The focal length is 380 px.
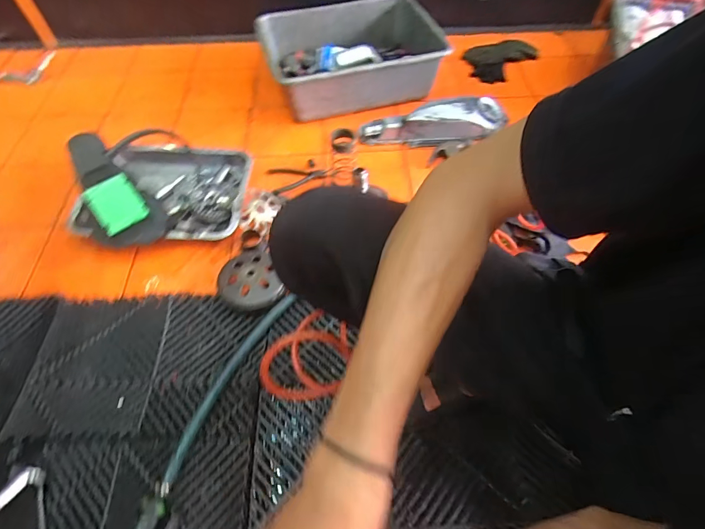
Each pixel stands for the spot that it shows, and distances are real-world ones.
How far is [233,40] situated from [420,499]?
1.308 metres

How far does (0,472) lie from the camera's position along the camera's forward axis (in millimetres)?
562

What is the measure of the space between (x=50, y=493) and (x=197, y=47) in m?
1.164

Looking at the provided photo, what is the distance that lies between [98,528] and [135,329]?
0.305m

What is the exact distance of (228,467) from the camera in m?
0.583

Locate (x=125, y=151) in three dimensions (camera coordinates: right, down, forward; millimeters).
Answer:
(-517, -257, 869)

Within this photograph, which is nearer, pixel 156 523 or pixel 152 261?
pixel 156 523

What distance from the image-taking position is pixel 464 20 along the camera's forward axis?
3.936 feet

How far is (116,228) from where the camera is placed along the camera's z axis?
73.6 cm

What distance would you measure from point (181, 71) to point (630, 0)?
47.39 inches

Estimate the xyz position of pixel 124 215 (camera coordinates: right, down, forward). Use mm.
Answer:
(-448, -96, 750)

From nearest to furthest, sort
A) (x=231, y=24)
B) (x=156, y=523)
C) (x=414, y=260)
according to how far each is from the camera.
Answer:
(x=414, y=260)
(x=156, y=523)
(x=231, y=24)

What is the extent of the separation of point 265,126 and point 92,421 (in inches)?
29.87

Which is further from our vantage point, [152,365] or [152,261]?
[152,261]

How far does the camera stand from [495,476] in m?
0.567

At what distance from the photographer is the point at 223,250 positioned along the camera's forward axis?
2.631 ft

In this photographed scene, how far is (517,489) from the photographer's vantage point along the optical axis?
556 mm

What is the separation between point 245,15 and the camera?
1450mm

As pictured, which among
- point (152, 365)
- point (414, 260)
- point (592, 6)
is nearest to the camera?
point (414, 260)

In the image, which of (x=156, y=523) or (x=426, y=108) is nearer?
(x=156, y=523)

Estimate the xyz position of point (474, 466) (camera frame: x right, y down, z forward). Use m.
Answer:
(0.184, 0.306, 0.576)

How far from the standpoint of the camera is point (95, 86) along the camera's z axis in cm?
107.0

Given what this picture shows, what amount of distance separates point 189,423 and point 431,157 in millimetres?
744
